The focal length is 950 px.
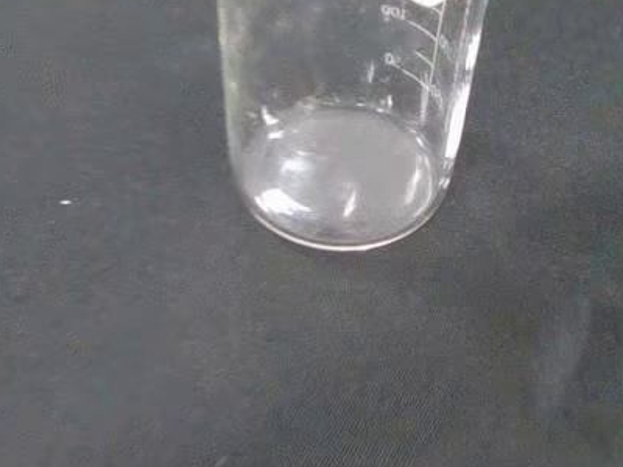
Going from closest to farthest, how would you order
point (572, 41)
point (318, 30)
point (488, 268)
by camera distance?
point (318, 30), point (488, 268), point (572, 41)

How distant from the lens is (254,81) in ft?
0.789

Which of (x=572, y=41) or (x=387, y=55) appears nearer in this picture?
(x=387, y=55)

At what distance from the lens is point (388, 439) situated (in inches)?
9.08

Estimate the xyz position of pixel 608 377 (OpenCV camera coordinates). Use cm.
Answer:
(7.5, 3.7, 24.5)

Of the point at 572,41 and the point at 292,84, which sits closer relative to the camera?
the point at 292,84

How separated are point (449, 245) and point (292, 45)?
80 millimetres

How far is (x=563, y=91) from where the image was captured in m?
0.317

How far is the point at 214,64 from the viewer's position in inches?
12.58

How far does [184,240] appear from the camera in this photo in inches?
10.64

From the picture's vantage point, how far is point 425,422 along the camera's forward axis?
23.4 cm

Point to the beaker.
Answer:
(349, 80)

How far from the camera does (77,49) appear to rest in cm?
32.2

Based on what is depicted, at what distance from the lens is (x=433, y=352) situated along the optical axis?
0.814 ft

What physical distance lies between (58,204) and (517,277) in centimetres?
13.3

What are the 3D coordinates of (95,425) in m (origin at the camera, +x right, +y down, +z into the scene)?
(-0.053, 0.047, 0.229)

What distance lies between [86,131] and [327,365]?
0.370 feet

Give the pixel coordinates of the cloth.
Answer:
(158, 455)

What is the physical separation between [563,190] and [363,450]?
108 millimetres
